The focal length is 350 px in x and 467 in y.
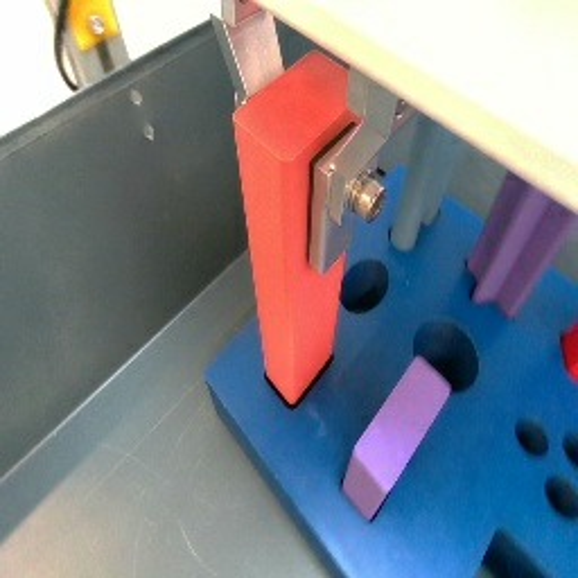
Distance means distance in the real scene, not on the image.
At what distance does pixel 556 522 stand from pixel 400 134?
11.42 inches

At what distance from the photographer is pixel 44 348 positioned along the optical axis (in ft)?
0.820

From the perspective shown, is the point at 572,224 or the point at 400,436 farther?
the point at 572,224

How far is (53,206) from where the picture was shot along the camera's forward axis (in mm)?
228

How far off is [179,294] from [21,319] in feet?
0.380

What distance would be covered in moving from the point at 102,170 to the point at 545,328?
0.319m

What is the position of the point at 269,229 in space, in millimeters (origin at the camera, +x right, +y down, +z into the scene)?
(-5, -16, 127)

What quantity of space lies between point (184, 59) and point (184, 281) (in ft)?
0.441

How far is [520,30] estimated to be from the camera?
6.1 centimetres

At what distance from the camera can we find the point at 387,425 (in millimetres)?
165

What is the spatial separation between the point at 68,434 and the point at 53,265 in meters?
0.102

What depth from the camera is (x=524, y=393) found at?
0.223m

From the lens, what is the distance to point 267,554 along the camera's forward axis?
0.754ft

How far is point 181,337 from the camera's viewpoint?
307mm

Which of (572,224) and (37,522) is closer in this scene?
(572,224)

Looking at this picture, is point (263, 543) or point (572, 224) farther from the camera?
point (263, 543)

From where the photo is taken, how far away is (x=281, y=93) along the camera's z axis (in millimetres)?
117

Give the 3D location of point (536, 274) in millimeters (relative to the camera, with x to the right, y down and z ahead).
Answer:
(160, -7, 220)

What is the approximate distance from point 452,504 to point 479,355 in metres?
0.080

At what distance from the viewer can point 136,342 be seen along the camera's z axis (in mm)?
298

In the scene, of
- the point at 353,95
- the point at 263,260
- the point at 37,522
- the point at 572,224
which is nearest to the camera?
the point at 353,95

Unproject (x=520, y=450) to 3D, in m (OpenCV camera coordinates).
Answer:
(0.141, 0.072, 0.207)

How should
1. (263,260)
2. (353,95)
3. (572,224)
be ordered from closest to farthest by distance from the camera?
(353,95), (263,260), (572,224)
